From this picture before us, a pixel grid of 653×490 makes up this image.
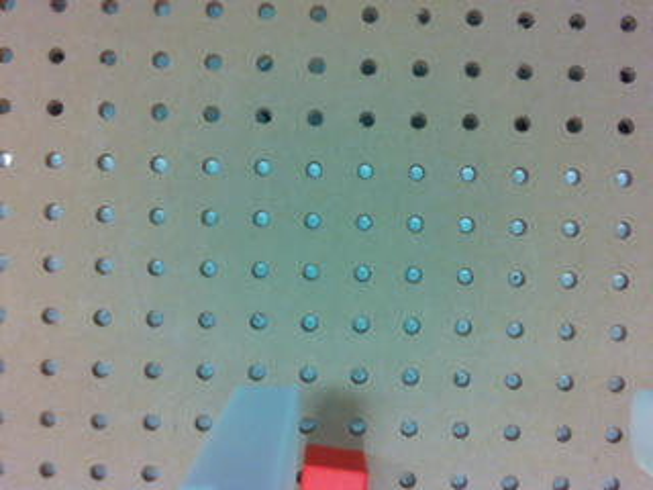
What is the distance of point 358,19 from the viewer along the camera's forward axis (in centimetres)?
30.5

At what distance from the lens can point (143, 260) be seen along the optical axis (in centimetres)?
30.6

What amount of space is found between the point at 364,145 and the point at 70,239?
0.491ft

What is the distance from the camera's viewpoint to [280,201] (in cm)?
30.6

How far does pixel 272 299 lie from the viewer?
30.6 centimetres

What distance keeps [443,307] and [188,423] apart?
137 mm

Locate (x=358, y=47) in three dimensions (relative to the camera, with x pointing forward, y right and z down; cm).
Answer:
(30.5, 1.5, -9.5)

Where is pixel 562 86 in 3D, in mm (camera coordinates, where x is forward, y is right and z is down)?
(306, 113, -76)

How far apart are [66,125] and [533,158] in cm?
22.7

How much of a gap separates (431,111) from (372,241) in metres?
0.070

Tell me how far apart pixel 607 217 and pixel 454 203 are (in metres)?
0.074

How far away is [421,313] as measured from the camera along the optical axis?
30.6cm

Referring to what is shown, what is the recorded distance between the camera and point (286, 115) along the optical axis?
1.001 feet

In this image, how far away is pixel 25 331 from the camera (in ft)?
1.003

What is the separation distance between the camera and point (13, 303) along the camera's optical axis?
306mm

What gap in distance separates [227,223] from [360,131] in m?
0.079

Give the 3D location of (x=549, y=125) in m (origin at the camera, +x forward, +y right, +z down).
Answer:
(0.306, 0.108, -0.057)

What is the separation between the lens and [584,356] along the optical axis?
307 millimetres
